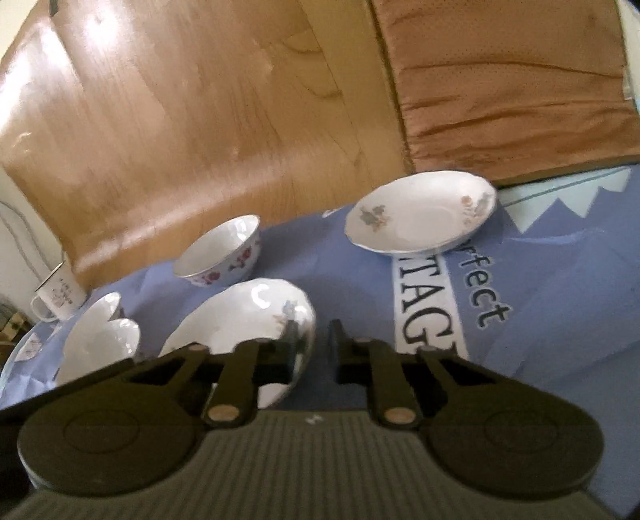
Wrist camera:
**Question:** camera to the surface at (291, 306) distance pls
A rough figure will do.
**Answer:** Around 6 inches

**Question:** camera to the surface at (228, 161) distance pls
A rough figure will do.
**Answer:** Around 14 inches

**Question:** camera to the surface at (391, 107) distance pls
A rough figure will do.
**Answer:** Around 11 inches

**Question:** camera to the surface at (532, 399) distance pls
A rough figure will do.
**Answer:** Around 2 inches

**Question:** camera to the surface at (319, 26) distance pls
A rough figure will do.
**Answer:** Around 9 inches

